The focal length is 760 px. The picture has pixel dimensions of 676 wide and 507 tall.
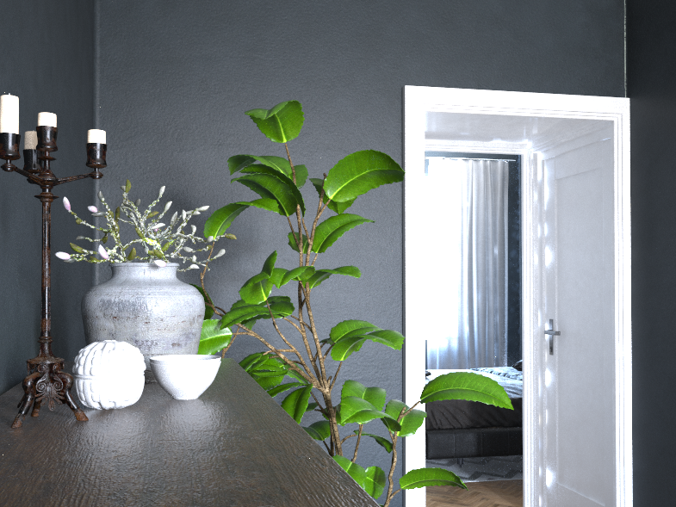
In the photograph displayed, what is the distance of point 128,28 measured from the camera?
3272mm

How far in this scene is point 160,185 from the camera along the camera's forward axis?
327cm

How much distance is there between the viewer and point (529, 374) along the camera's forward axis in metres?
4.61

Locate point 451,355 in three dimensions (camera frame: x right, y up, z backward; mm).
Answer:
(1235, -1116, -8304)

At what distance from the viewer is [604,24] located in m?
3.78

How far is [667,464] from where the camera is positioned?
11.2 feet

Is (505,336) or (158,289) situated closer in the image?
(158,289)

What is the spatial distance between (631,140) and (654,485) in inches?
63.8

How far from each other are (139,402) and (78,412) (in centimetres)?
18

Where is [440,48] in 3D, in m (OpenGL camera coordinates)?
(0.47, 0.95, -3.59)

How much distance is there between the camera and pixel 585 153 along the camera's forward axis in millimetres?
4177

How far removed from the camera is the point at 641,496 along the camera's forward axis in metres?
3.59

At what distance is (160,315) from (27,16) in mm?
748

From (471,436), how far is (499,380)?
909mm

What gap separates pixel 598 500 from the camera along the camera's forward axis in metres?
4.00

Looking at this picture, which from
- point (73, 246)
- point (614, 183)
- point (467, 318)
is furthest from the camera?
point (467, 318)

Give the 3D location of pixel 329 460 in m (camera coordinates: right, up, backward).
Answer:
(-0.01, -0.22, -0.80)

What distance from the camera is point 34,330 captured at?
174 cm

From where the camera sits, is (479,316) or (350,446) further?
(479,316)

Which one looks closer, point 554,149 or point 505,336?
point 554,149

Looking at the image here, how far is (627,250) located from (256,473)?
3327 millimetres

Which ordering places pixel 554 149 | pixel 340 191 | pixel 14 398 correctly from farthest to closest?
1. pixel 554 149
2. pixel 340 191
3. pixel 14 398

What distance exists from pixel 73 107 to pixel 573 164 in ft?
9.25
